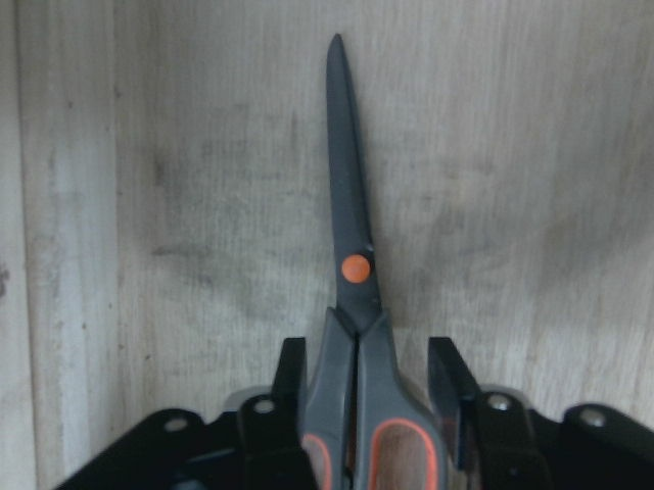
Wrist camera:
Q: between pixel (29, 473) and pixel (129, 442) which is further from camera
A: pixel (29, 473)
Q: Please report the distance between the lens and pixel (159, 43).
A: 16.4cm
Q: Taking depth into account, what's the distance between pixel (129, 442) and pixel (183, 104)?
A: 11.4cm
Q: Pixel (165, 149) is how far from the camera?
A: 17.0cm
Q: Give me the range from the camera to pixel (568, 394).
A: 17.9cm
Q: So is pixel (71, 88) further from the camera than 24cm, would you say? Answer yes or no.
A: no
